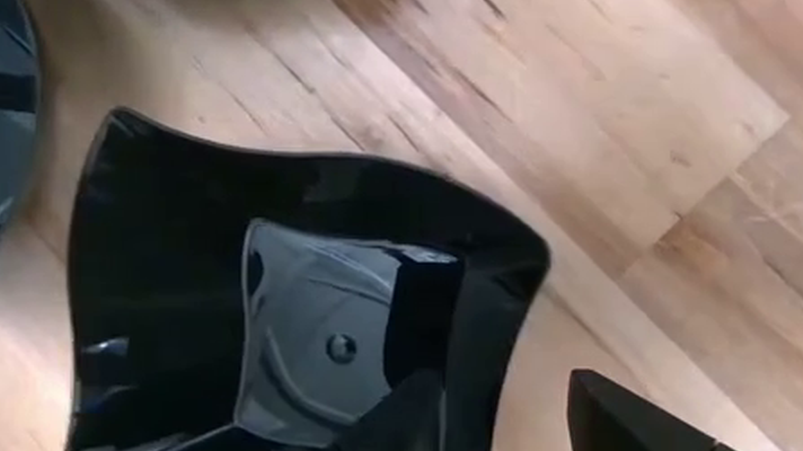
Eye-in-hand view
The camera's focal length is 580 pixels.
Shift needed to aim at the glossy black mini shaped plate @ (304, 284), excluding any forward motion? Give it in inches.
left: 1.7 inches, up: 0.5 inches

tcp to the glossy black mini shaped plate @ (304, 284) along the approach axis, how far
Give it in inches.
1.0 inches

